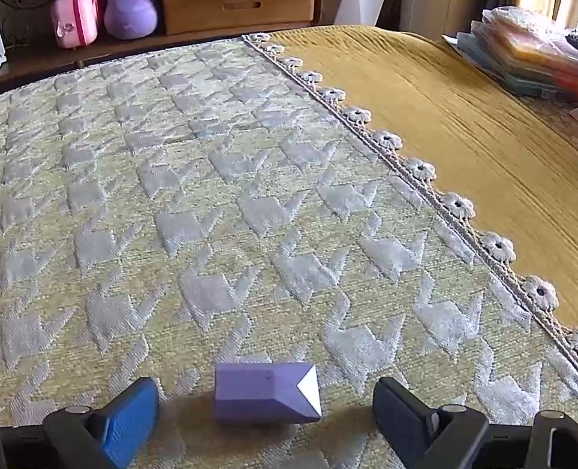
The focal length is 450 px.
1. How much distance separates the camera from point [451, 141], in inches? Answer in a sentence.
The range from the camera to point [451, 141] is 11.7in.
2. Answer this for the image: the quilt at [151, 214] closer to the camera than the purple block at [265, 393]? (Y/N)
N
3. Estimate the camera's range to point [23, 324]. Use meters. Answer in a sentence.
Measured from the camera, point [23, 324] is 0.174m away.
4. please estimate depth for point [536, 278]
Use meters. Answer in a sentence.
The range from the camera to point [536, 278] is 0.207m.
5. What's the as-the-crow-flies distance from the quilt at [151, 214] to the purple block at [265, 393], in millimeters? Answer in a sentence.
A straight line from the quilt at [151, 214] to the purple block at [265, 393] would be 124mm long.
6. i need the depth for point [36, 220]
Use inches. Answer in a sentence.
Relative to the camera, point [36, 220] sits at a depth of 8.8in.
